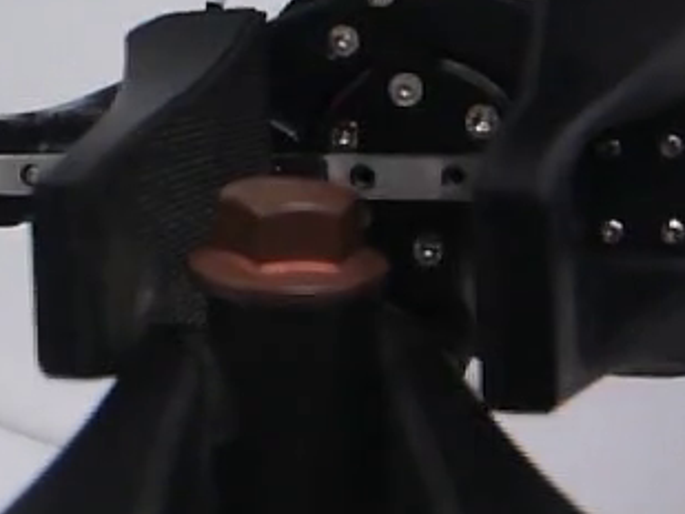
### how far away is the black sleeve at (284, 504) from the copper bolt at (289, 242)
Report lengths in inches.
1.0

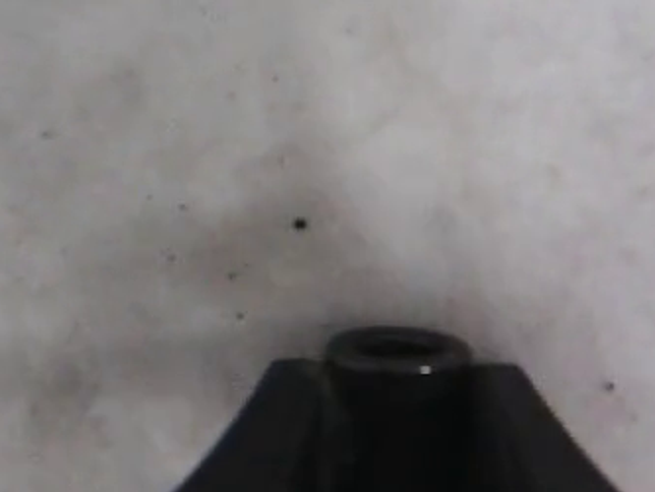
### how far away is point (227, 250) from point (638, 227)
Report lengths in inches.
2.1

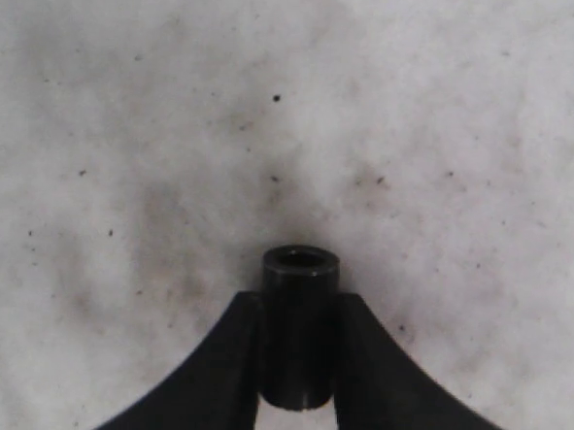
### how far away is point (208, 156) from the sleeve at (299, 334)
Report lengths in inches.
1.9

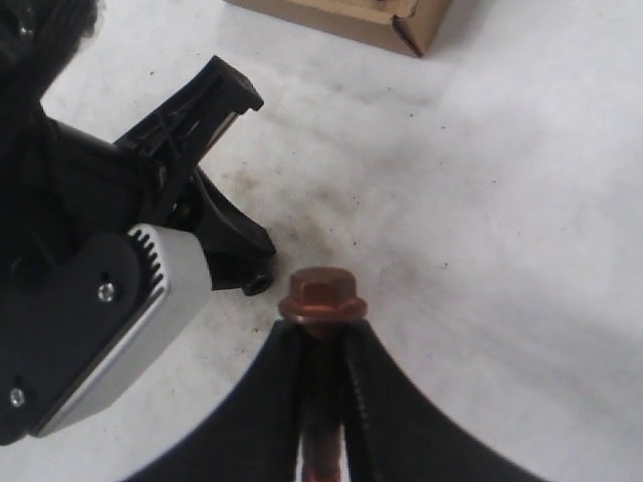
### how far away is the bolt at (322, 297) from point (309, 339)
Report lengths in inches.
0.4

